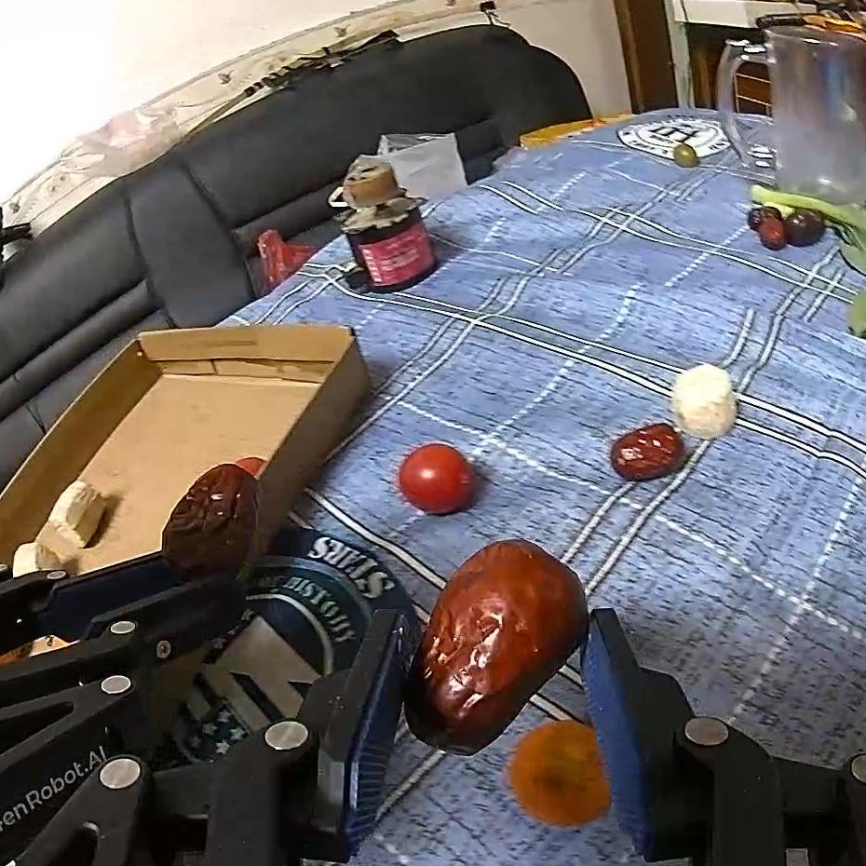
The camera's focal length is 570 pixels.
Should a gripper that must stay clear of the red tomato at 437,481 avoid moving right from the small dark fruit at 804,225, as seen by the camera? No.
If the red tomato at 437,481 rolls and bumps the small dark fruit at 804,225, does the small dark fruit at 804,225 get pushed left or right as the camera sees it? Right.
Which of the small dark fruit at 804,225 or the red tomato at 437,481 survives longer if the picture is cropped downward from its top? The red tomato.
